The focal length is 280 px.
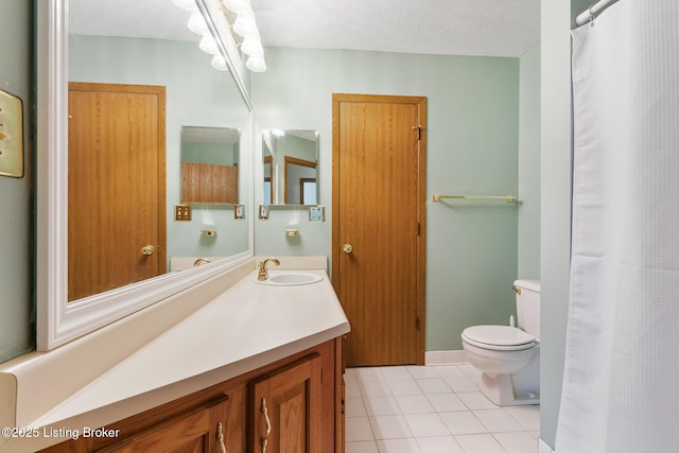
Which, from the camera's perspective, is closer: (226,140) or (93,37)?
(93,37)

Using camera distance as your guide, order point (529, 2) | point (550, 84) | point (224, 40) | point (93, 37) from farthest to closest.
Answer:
point (529, 2) → point (224, 40) → point (550, 84) → point (93, 37)

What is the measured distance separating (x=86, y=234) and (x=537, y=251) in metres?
2.54

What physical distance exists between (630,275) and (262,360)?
103cm

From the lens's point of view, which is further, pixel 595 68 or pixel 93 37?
pixel 595 68

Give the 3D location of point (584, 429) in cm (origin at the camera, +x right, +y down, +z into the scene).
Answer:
(80, 66, 93)

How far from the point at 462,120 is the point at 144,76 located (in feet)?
7.15

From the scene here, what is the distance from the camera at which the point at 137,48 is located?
2.49ft

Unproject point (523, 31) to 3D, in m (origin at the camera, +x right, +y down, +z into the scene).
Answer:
(1.31, -1.38, 2.01)

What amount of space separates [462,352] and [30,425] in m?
2.46

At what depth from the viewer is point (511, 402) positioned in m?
1.79

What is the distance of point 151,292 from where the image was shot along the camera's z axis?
809 millimetres

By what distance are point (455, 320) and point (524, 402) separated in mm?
647

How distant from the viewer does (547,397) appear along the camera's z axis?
1.17m

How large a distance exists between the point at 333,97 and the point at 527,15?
1.38 meters

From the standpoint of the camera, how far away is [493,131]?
2309 mm

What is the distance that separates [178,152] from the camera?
1.01m

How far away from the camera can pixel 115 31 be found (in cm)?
69

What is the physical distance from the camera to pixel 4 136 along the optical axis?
1.42ft

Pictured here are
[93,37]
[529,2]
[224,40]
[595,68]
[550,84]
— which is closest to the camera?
[93,37]

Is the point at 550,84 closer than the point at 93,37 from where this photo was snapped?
No

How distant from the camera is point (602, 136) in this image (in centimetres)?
93

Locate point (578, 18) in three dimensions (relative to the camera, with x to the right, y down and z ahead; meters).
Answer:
(0.85, -0.74, 1.01)
